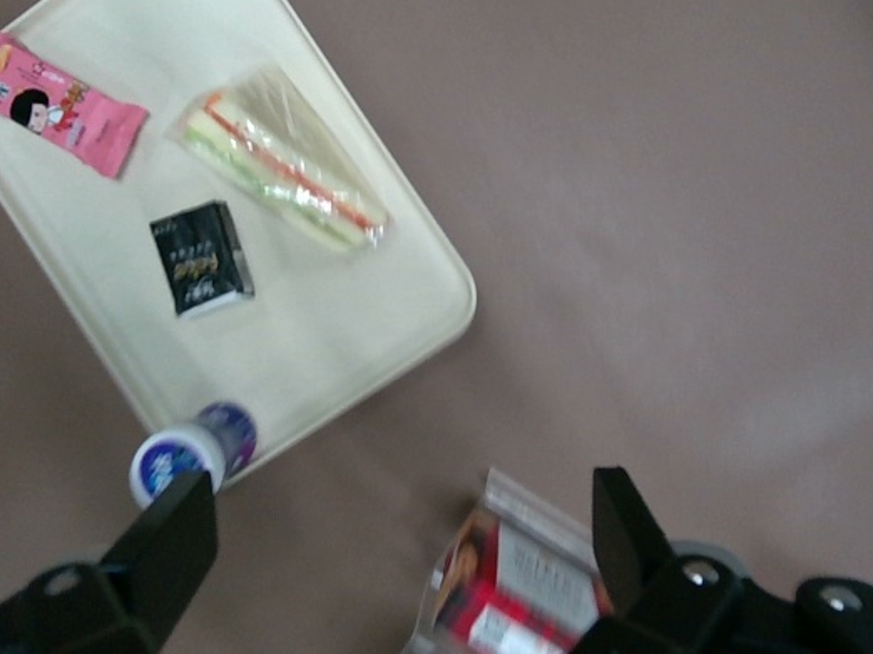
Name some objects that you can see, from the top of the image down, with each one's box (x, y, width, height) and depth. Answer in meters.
- wrapped sandwich: [176, 67, 214, 182], 0.390 m
- black small packet: [151, 201, 103, 115], 0.455 m

